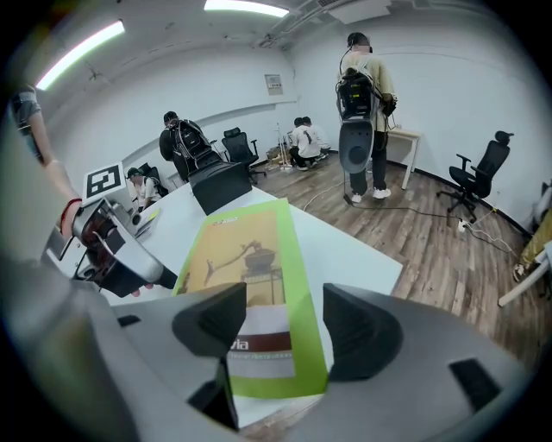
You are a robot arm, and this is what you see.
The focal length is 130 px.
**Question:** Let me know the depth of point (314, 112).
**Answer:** About 265.9 cm

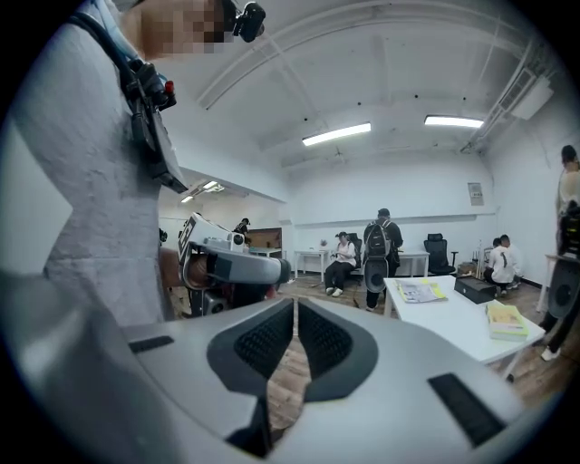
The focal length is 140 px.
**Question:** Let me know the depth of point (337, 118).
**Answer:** About 213.2 cm

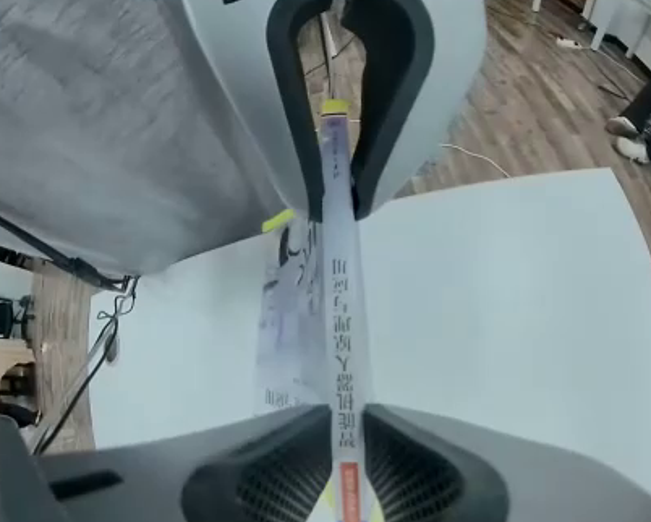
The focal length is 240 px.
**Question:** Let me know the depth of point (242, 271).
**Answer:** About 30.4 cm

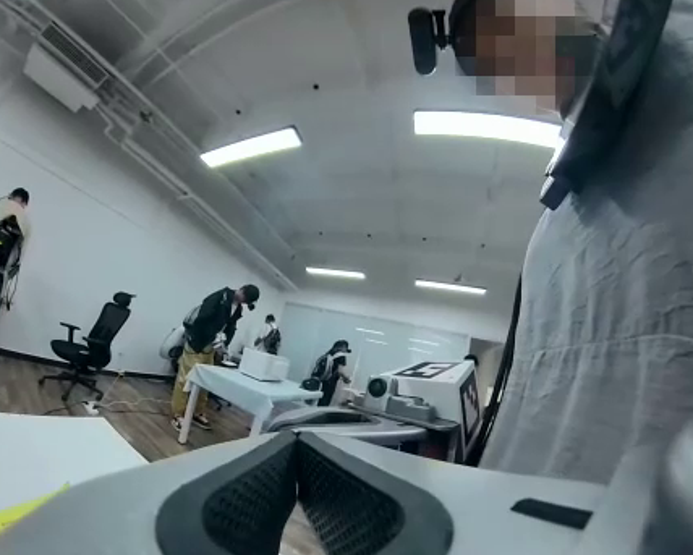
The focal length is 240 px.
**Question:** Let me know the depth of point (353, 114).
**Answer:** About 257.1 cm

